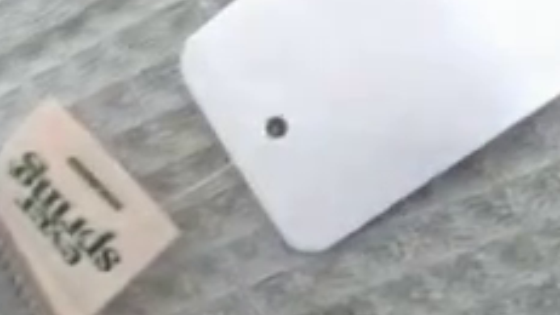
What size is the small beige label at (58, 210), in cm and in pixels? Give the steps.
Physical size ≈ 3.1 cm
Edges: (1, 149), (126, 284)
Size in pixels = √((126 − 1)² + (284 − 149)²) = 184 px
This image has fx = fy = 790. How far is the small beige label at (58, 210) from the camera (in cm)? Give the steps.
Depth = focal length × physical size / size in pixels = 790 × 3.1 / 184 = 13.3 cm
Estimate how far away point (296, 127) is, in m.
0.11
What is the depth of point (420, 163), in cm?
10.8
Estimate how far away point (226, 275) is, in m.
0.12
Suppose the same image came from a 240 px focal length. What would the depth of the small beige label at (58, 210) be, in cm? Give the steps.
Depth = focal length × physical size / size in pixels = 240 × 3.1 / 184 = 4.0 cm
